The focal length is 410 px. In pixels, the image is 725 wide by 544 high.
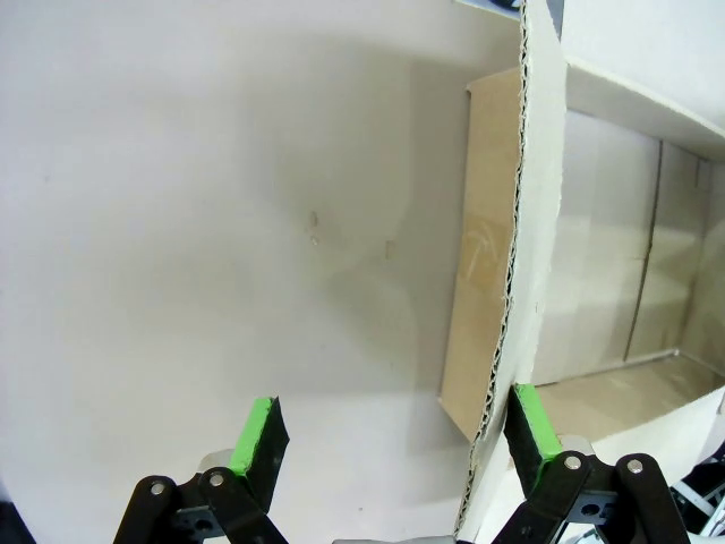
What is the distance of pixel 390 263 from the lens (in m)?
0.289

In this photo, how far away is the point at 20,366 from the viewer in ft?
0.784

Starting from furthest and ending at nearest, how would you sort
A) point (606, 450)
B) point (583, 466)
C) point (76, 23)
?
1. point (606, 450)
2. point (76, 23)
3. point (583, 466)

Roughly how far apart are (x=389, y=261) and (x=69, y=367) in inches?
10.07

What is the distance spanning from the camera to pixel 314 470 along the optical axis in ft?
1.064

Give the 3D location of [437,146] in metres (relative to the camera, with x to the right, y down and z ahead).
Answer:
(0.053, -0.092, 0.275)

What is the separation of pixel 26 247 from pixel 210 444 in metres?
0.207

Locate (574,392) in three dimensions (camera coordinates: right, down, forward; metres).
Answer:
(0.197, 0.106, 0.336)

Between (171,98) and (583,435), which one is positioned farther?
(583,435)

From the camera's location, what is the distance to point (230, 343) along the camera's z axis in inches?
10.91

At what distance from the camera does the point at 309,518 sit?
0.340m

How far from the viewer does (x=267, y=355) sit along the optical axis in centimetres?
28.6

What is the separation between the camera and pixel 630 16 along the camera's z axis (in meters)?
0.172

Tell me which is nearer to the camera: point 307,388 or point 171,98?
point 171,98

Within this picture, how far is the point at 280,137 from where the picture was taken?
0.249 m

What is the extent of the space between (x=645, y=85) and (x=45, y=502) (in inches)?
23.74

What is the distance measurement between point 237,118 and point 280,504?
317mm

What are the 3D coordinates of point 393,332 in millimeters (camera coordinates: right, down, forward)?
(23, 41, 305)

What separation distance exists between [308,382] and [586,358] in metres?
0.271

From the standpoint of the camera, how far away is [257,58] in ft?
0.758

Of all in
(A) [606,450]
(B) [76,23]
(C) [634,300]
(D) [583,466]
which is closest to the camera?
(D) [583,466]

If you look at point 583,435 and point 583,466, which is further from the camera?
point 583,435

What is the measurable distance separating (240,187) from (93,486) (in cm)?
29.7
